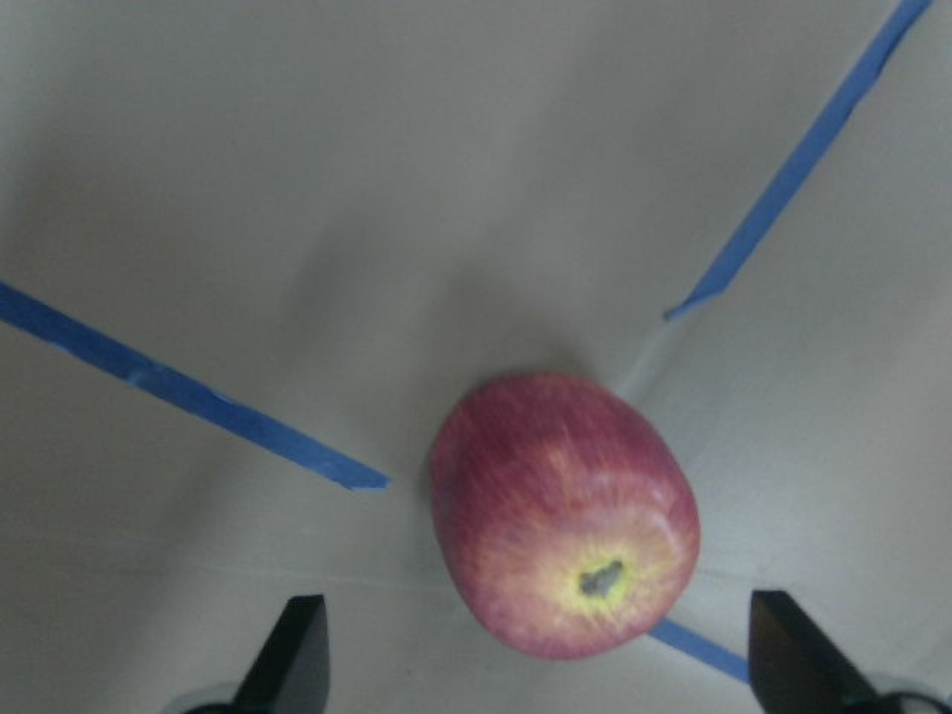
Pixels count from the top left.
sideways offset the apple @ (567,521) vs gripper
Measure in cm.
Right 1.1 cm
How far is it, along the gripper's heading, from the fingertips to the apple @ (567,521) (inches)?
Around 1.1 in
